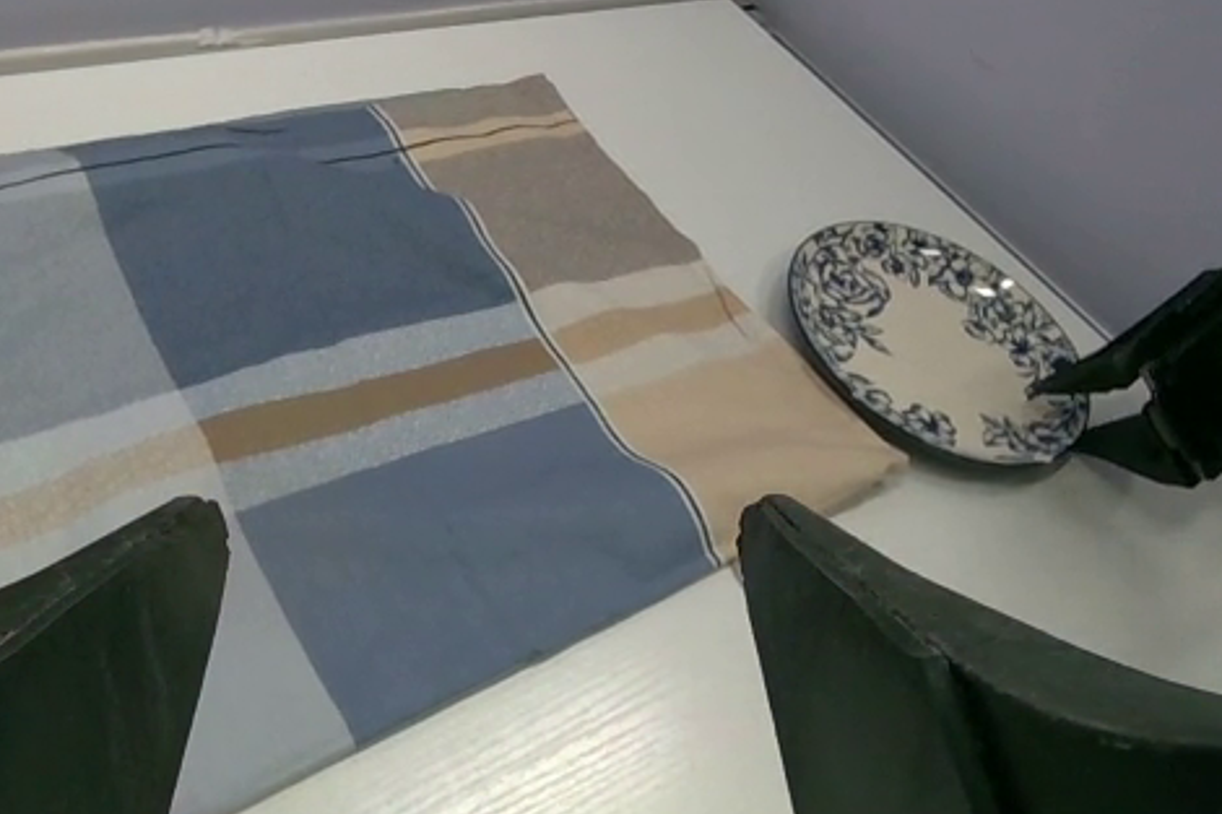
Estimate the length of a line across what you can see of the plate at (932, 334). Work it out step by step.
Physical size ≈ 21.5 cm
Edge pixels: (794, 257), (1082, 429)
Size in pixels = √((1082 - 794)² + (429 - 257)²) = 335 px
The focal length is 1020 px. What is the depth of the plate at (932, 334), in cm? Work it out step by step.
Depth = focal length · physical size / size in pixels = 1020 · 21.5 / 335 = 65.5 cm
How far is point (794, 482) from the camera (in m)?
0.568
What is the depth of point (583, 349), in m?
0.600
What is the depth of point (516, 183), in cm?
68.3
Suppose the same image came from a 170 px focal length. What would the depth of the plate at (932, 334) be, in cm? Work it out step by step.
Depth = focal length · physical size / size in pixels = 170 · 21.5 / 335 = 10.9 cm
